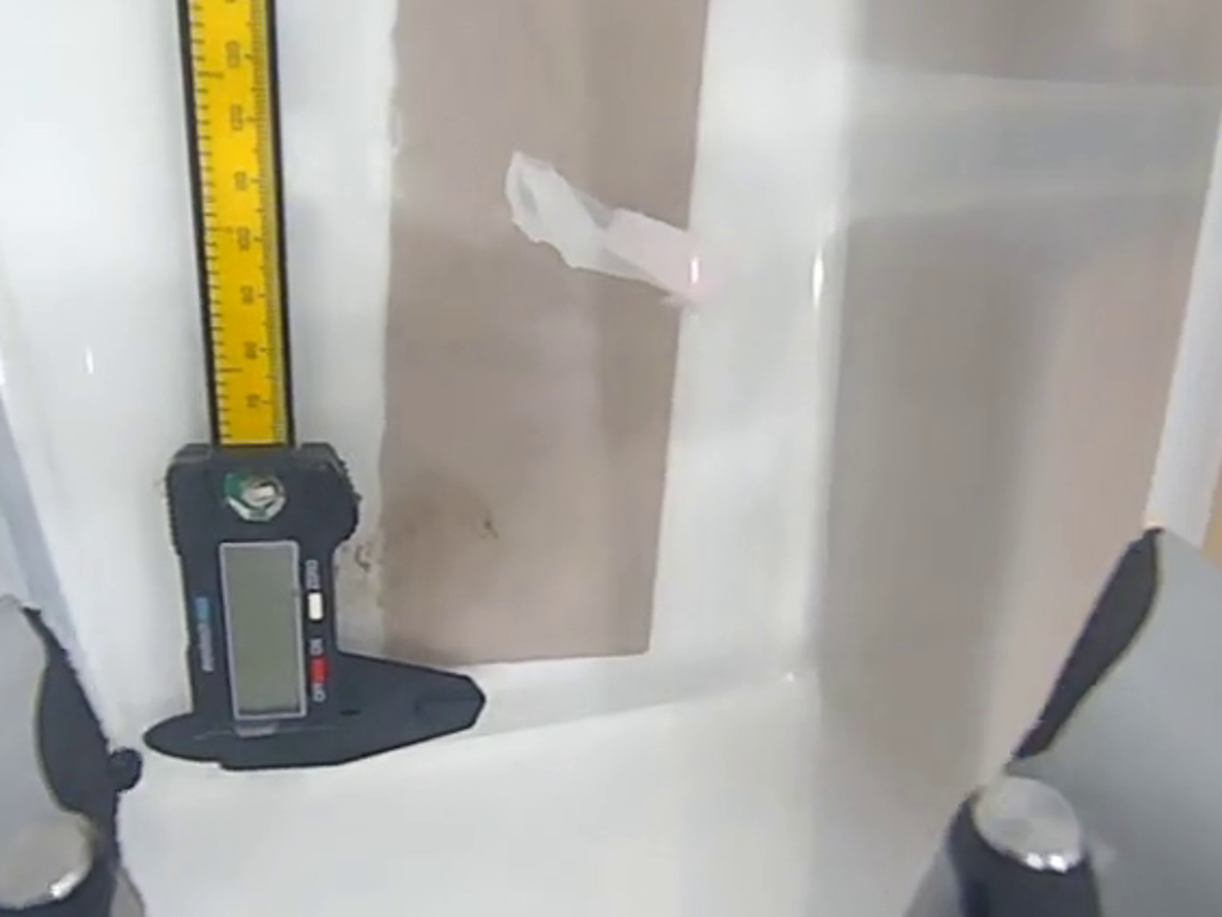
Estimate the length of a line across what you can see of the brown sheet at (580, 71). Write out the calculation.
Actual size ≈ 5.8 cm
Opposite edges: (395, 65), (702, 75)
Apparent size = √((702 - 395)² + (75 - 65)²) = 307 px
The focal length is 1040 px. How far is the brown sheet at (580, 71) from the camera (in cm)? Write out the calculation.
Depth = focal length · actual size / apparent size = 1040 · 5.8 / 307 = 19.6 cm
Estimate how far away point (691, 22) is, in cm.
19.1
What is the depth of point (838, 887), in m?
0.204
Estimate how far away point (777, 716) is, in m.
0.265
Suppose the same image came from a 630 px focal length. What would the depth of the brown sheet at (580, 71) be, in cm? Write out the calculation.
Depth = focal length · actual size / apparent size = 630 · 5.8 / 307 = 11.9 cm
